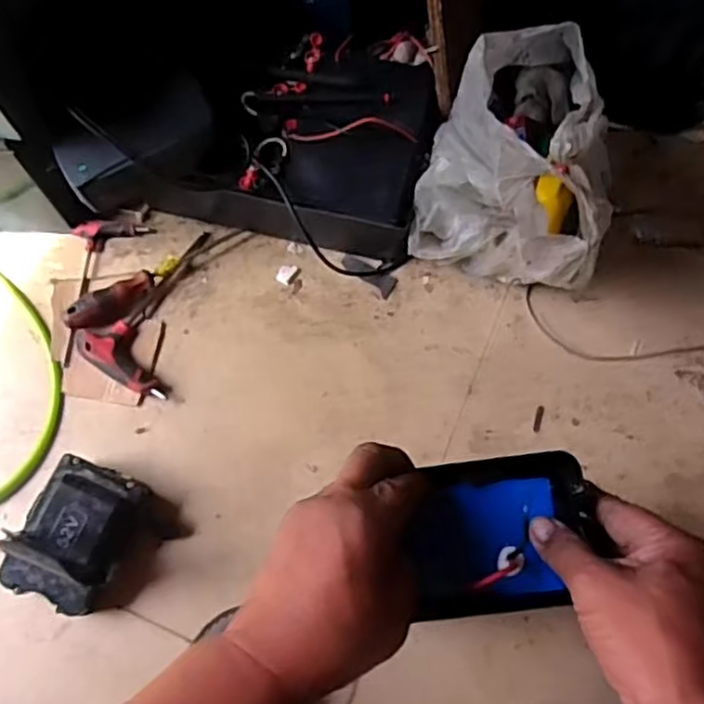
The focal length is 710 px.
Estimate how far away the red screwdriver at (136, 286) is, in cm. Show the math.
Edge pixels: (63, 314), (205, 242)
Real size parallel to the image plane ≈ 18.0 cm
Apparent size = sqrt((205 - 63)^2 + (314 - 242)^2) = 159 px
Depth = focal length * real size / apparent size = 710 * 18.0 / 159 = 80.4 cm
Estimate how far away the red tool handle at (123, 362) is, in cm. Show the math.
Edge pixels: (124, 321), (160, 399)
Real size parallel to the image plane ≈ 9.4 cm
Apparent size = sqrt((160 - 124)^2 + (399 - 321)^2) = 86 px
Depth = focal length * real size / apparent size = 710 * 9.4 / 86 = 77.6 cm
